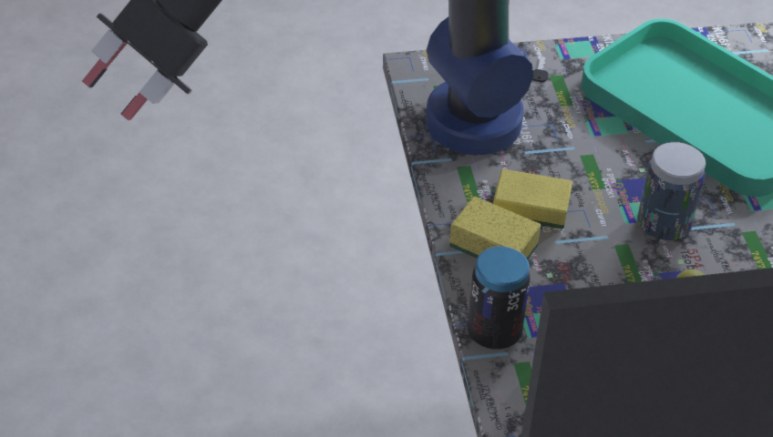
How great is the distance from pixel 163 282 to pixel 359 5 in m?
0.923

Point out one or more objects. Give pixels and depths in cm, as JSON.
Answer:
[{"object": "tray", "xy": [690, 99], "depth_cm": 198.8}, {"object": "jar", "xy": [671, 191], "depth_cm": 173.3}]

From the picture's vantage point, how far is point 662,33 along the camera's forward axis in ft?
6.822

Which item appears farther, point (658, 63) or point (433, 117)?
point (658, 63)

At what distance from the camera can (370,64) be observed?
3.100 meters

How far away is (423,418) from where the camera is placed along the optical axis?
2.437m

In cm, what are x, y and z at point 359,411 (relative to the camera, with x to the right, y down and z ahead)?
(-4.6, 32.9, 244.3)

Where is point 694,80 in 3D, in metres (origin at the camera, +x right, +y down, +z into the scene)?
(0.431, -0.193, 2.017)

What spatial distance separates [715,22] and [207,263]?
1.321m

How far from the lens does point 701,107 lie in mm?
1976

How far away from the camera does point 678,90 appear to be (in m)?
2.001

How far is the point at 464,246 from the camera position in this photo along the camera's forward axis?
1765mm

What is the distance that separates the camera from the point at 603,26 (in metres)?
3.216

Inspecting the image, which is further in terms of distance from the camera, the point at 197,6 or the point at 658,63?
the point at 658,63

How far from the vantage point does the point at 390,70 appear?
79.48 inches

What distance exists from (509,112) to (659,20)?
313 millimetres

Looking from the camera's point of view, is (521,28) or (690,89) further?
(521,28)

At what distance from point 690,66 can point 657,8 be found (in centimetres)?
127.2
